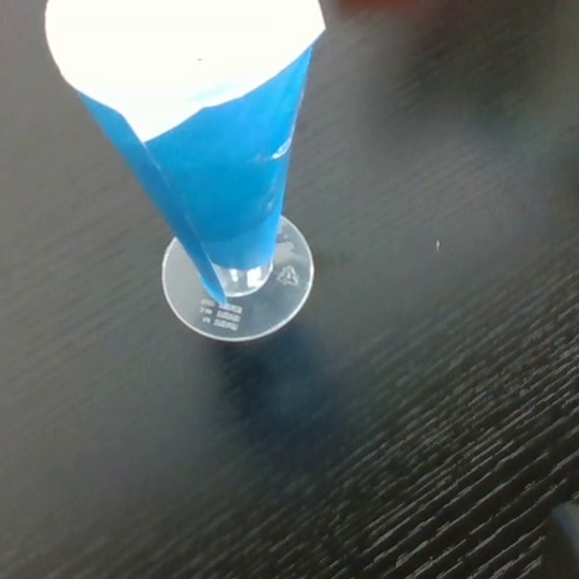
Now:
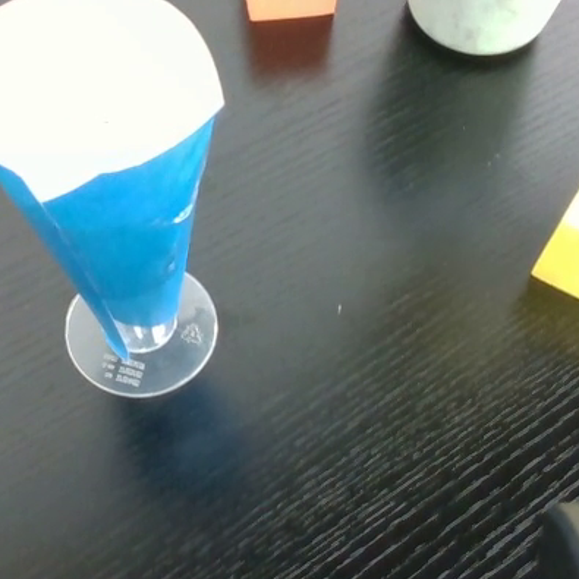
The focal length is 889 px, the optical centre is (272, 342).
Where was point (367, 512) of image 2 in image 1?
[473, 451]
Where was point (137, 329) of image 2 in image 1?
[233, 272]
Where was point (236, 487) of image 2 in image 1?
[338, 428]
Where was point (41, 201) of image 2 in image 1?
[143, 140]
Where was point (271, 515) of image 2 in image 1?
[375, 455]
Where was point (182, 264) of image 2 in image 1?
[279, 203]
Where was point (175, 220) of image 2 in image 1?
[273, 156]
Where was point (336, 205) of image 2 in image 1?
[431, 138]
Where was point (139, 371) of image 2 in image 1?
[237, 315]
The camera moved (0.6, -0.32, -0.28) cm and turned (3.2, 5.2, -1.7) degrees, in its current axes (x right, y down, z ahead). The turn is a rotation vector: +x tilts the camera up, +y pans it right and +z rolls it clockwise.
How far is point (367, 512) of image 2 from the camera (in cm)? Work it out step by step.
Same point in image 1: (473, 451)
Lens distortion: small
With the camera's turn undone = (473, 451) rotated by (-3.2, -5.2, 1.7) degrees = (387, 504)
Shift in x = 387 - 367 = 20 px
Pixels from centre = 387 - 272 = 115 px
Depth = (focal length × move right - pixels from centre × move ahead) / shift = (889 × 0.6 - 115 × (-0.28)) / 20 = (533.4 - (-32.2)) / 20 = 565.6 / 20 = 28.3 cm
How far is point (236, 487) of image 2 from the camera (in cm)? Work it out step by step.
Same point in image 1: (338, 428)
Lens distortion: small
With the camera's turn undone = (338, 428) rotated by (-3.2, -5.2, 1.7) degrees = (254, 479)
Shift in x = 254 - 236 = 18 px
Pixels from centre = 254 - 272 = -18 px
Depth = (focal length × move right - pixels from centre × move ahead) / shift = (889 × 0.6 - (-18) × (-0.28)) / 18 = (533.4 - 5.04) / 18 = 528.36 / 18 = 29.4 cm
